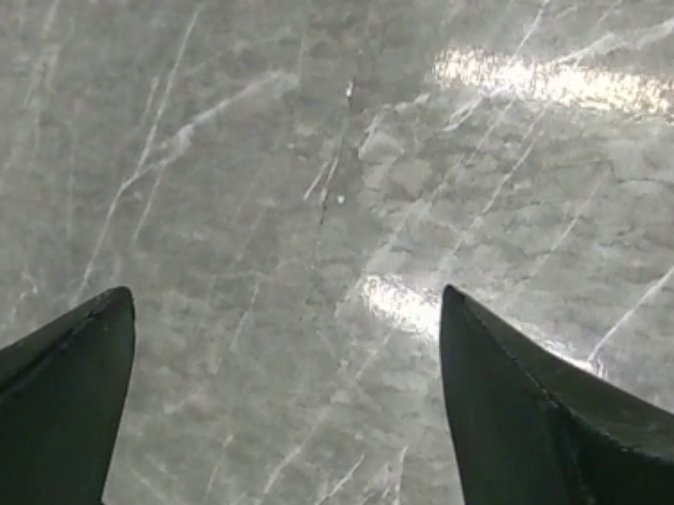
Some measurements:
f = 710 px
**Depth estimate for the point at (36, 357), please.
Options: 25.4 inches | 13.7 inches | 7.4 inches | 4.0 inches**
4.0 inches

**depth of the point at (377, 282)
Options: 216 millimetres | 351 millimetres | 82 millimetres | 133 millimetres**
351 millimetres

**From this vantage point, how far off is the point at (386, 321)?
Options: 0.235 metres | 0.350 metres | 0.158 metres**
0.350 metres

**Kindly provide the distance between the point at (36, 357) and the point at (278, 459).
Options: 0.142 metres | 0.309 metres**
0.309 metres

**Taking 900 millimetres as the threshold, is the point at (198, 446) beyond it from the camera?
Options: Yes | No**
No

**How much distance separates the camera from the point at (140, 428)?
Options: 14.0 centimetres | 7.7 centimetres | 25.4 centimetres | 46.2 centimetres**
46.2 centimetres

